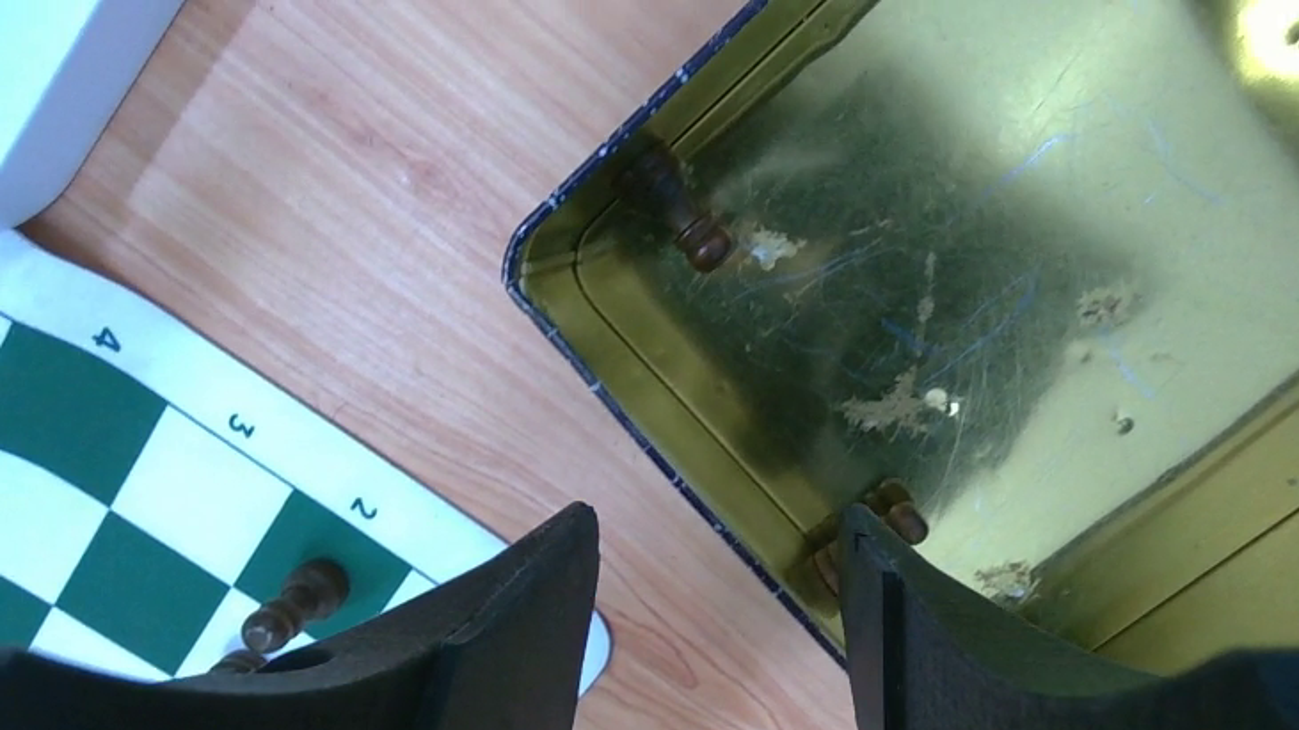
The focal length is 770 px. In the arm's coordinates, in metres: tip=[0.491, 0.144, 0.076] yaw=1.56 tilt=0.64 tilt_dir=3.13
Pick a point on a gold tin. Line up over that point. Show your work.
Gold tin: at (1067, 267)
Going straight down, the gripper lands at: (722, 461)
Gap right in the picture ≈ 0.082 m
Gap up in the picture ≈ 0.048 m
Picture right, in the arm's axes = (cos(yaw), sin(yaw)) = (cos(1.56), sin(1.56)) = (0.011, 1.000)
Picture up, in the arm's axes = (-sin(yaw), cos(yaw)) = (-1.000, 0.011)
Move = gap right × picture right + gap up × picture up = 0.082 × (0.011, 1.000) + 0.048 × (-1.000, 0.011) = (-0.047, 0.083) m
Target = tip + move = (0.491, 0.144) + (-0.047, 0.083) = (0.444, 0.227) m
Length of the move = √((-0.047)² + 0.083²) = 0.095 m
Already lined up (within 0.02 m)? 0.095 ≥ 0.02, so no
